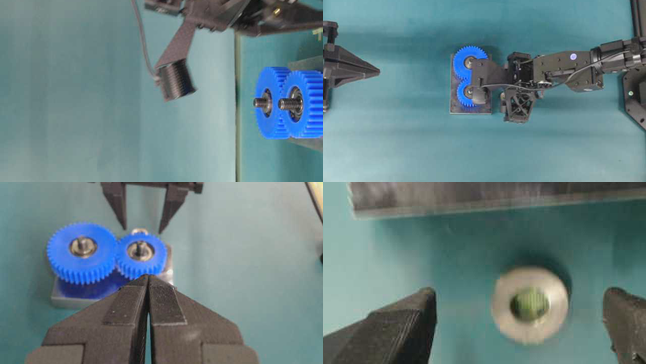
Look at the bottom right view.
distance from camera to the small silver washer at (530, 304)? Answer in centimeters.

18.4cm

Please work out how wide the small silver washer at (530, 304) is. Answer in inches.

0.9in

